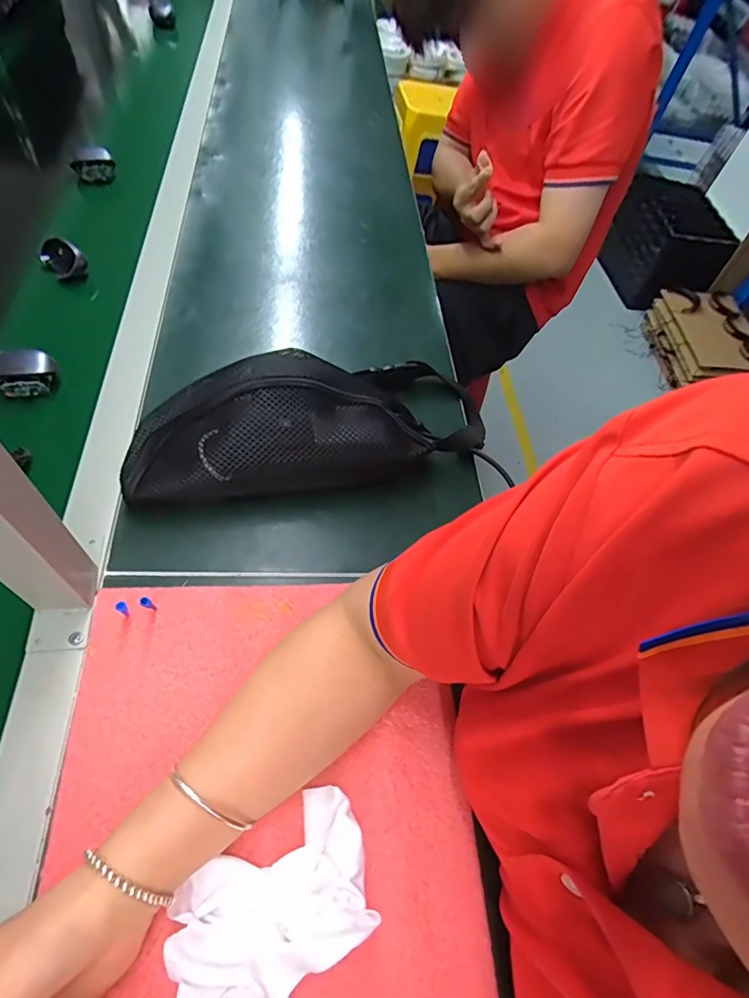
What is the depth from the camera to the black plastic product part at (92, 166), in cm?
62.4
